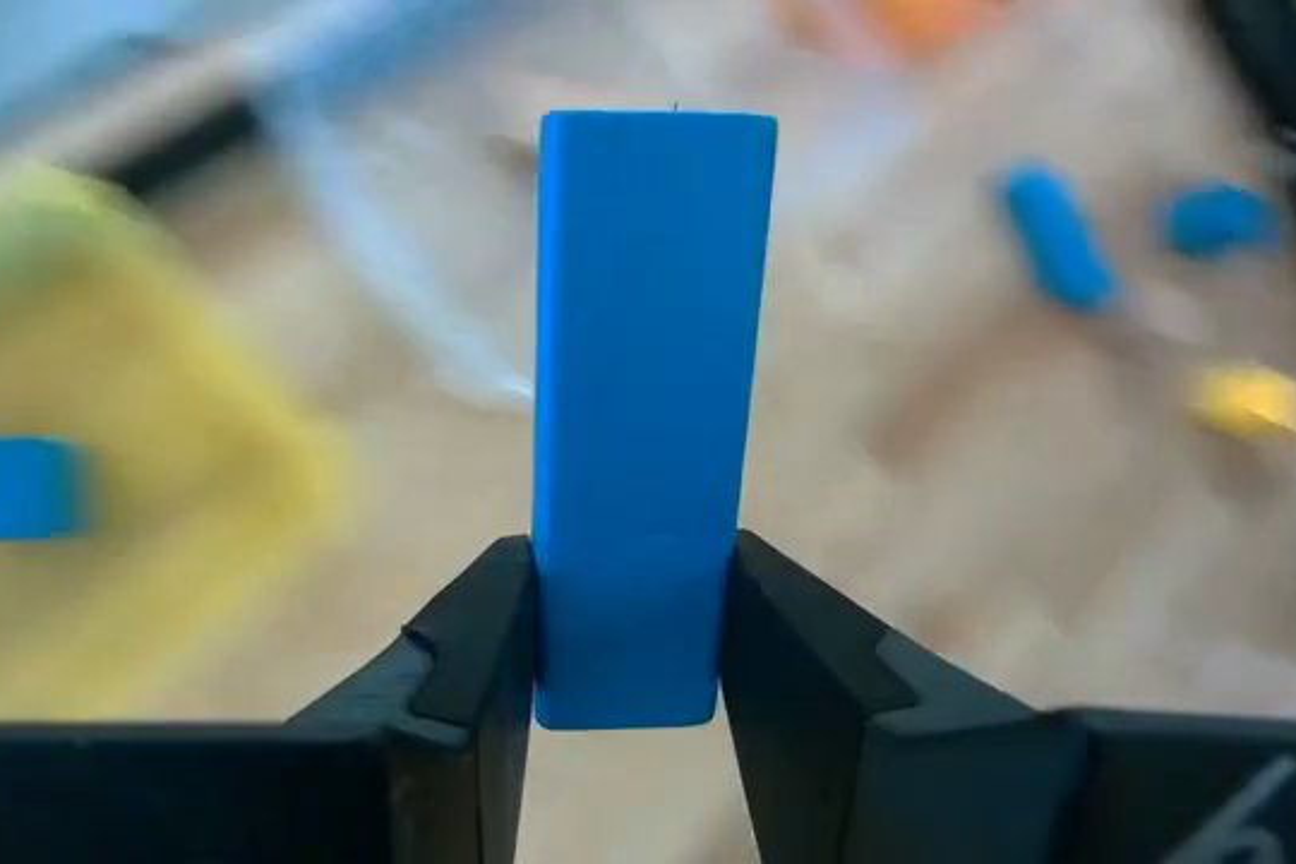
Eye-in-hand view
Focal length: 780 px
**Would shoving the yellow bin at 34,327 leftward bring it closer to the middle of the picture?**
no

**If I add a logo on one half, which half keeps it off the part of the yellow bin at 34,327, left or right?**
right

